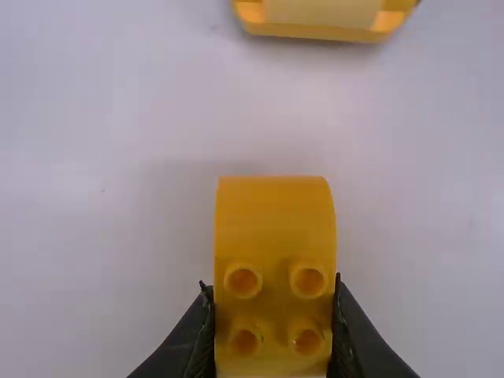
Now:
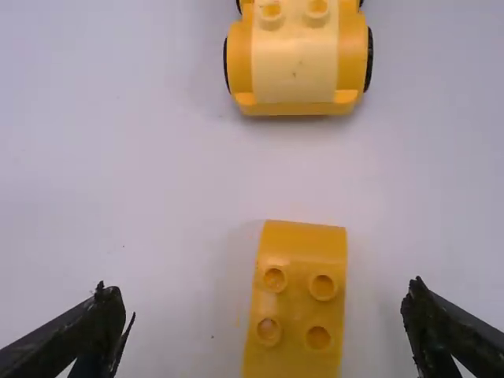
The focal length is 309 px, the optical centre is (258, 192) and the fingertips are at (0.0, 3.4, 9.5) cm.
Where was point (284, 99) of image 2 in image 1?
[304, 19]
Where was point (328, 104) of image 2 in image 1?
[362, 31]
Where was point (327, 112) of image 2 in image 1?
[357, 39]
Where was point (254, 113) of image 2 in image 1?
[259, 33]
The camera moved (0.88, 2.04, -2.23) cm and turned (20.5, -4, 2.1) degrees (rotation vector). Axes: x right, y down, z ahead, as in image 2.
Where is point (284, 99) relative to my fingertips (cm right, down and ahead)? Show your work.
Match in image 1: (304, 19)
Lens distortion: small
Without the rotation = (304, 19) rotated by (-20.5, 4, -2.1) degrees = (316, 142)
Parallax in y = 142 - 99 = 43 px
Pixels from centre = 142 - 192 = -50 px
Depth = (focal length * move down - pixels from centre * move ahead) / parallax = (309 * 2.04 - (-50) * (-2.23)) / 43 = (630.36 - 111.5) / 43 = 518.86 / 43 = 12.1 cm
Right of the camera = (x - centre x) * depth / focal length = (284 - 258) * 12.1 / 309 = 1.0 cm
Down from the camera = (y - centre y) * depth / focal length = (99 - 192) * 12.1 / 309 = -3.6 cm
Offset = (right, down, depth) - fingertips = (1.0, -3.6, 12.1) - (0.0, 3.4, 9.5) = (1.0, -7.0, 2.6) cm
Is that point where the fingertips would close? no
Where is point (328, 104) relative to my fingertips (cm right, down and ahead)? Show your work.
Match in image 1: (362, 31)
Lens distortion: small
Without the rotation = (362, 31) rotated by (-20.5, 4, -2.1) degrees = (370, 148)
Parallax in y = 148 - 104 = 44 px
Pixels from centre = 148 - 192 = -44 px
Depth = (focal length * move down - pixels from centre * move ahead) / parallax = (309 * 2.04 - (-44) * (-2.23)) / 44 = (630.36 - 98.12) / 44 = 532.24 / 44 = 12.1 cm
Right of the camera = (x - centre x) * depth / focal length = (328 - 258) * 12.1 / 309 = 2.7 cm
Down from the camera = (y - centre y) * depth / focal length = (104 - 192) * 12.1 / 309 = -3.4 cm
Offset = (right, down, depth) - fingertips = (2.7, -3.4, 12.1) - (0.0, 3.4, 9.5) = (2.7, -6.8, 2.6) cm
Is that point where the fingertips would close? no
